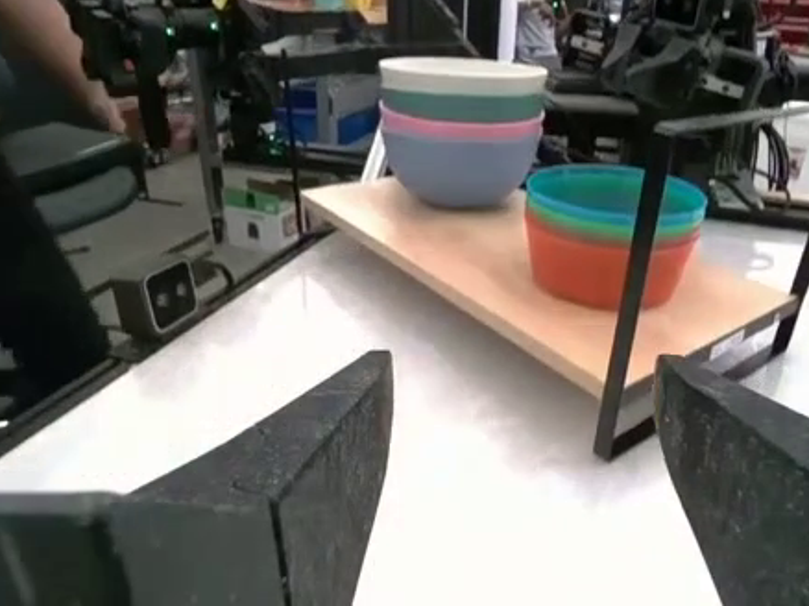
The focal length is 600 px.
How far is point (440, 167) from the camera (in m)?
0.51
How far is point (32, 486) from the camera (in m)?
0.31
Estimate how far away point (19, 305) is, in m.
0.82
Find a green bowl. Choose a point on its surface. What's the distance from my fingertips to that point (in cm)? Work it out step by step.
Where the fingertips would meet: at (528, 380), depth: about 10.9 cm
Green bowl: at (423, 106), depth: about 48.8 cm
Ahead = object depth - fingertip depth = 48.8 - 10.9 = 37.9 cm
Right of the fingertips: about -4.9 cm
Down from the fingertips: about -16.0 cm
Distance = sqrt(ahead^2 + right^2 + down^2) = sqrt(37.9^2 + (-4.9)^2 + (-16.0)^2) = 41.4 cm
